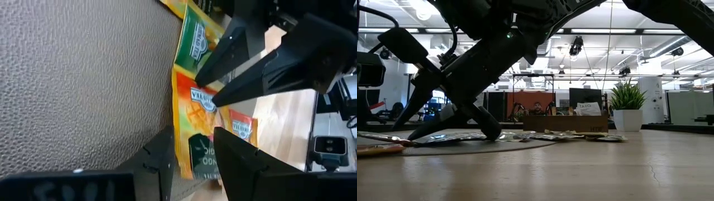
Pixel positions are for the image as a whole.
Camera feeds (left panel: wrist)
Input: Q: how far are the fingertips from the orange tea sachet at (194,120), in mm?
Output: 22 mm.
